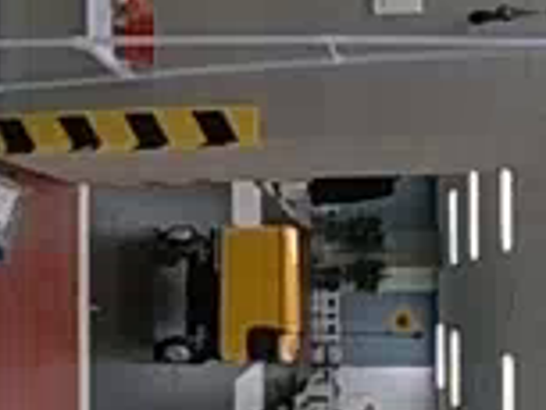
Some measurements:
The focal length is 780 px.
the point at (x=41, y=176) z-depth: 8.8 feet
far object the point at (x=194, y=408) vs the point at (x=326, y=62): the point at (x=194, y=408)
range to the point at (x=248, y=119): 6.8 feet
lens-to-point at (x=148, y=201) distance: 13.3 feet
